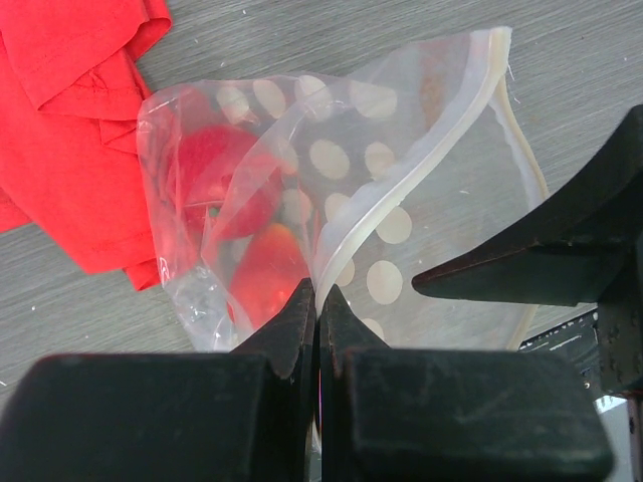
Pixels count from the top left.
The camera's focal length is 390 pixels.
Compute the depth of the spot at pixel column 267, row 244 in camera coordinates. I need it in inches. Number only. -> 11.3
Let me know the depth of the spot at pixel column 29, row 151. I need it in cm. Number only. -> 26.9
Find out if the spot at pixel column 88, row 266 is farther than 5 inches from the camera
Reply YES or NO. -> YES
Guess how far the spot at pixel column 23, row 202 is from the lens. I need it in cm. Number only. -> 28.1
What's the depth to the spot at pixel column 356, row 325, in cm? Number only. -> 9.9
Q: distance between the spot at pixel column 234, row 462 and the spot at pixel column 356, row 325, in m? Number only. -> 0.070
